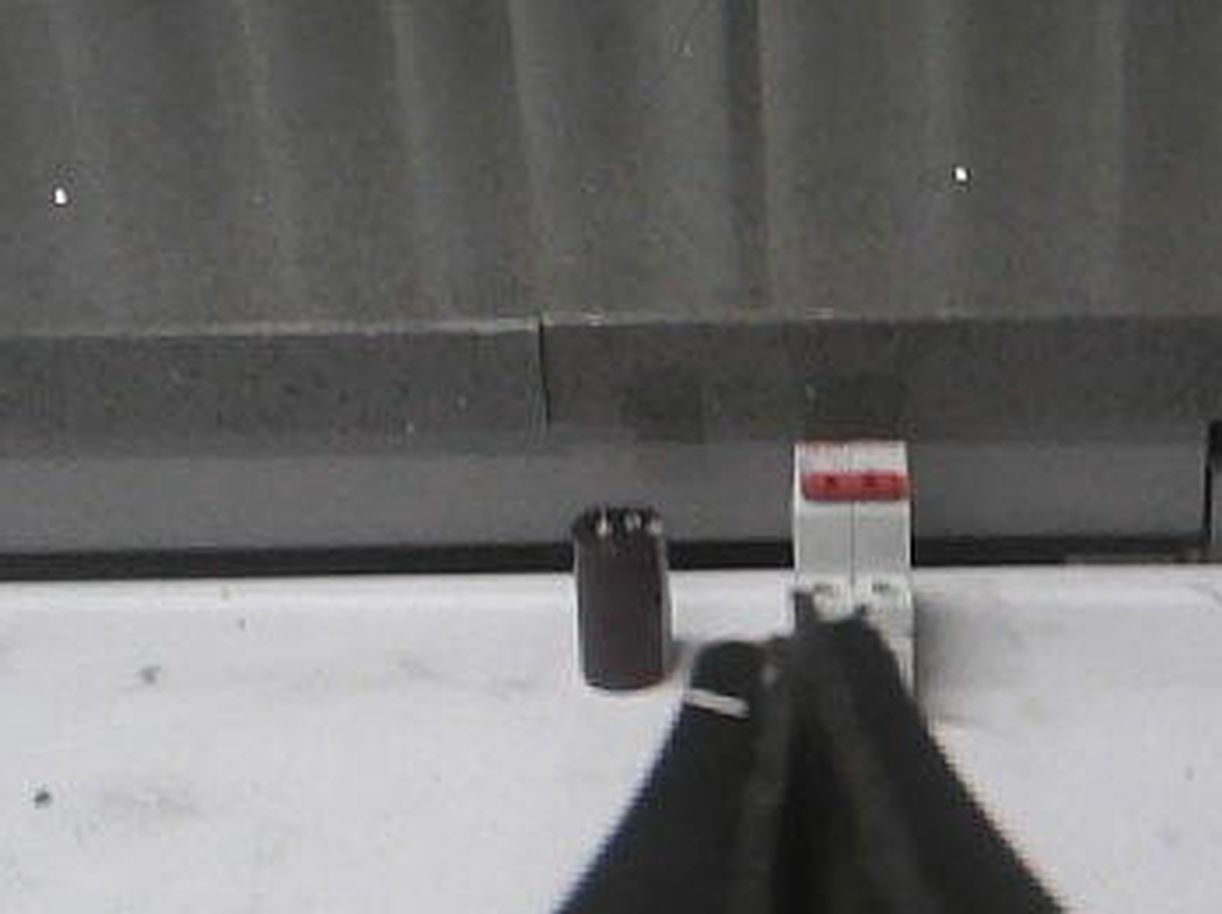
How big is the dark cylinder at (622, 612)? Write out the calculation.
Actual size ≈ 5.7 cm
Edges: (616, 509), (628, 688)
Size in the image = √((628 - 616)² + (688 - 509)²) = 179 px
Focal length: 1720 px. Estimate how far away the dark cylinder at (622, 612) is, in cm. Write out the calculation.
Distance from the camera = focal length × actual size / size in the image = 1720 × 5.7 / 179 = 54.8 cm
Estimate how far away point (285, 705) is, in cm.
54.5
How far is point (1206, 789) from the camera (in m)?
0.489
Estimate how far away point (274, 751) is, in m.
0.521
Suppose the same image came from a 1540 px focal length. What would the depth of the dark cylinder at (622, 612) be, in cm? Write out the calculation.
Distance from the camera = focal length × actual size / size in the image = 1540 × 5.7 / 179 = 49.0 cm
